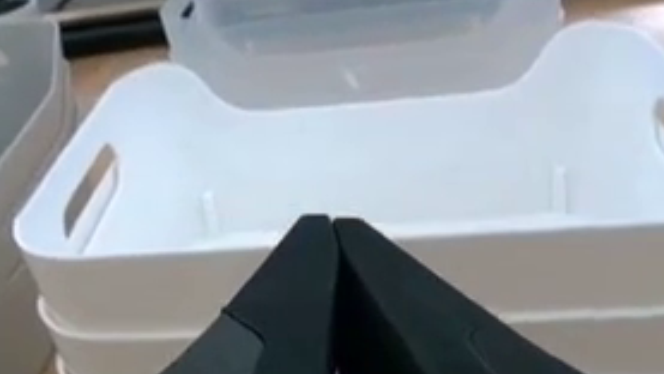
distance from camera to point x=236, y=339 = 7 centimetres
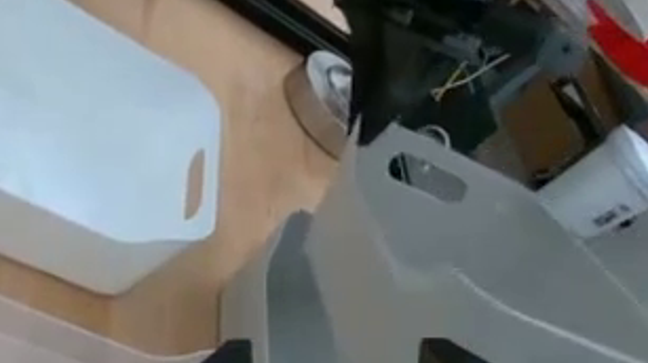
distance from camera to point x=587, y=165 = 325 centimetres
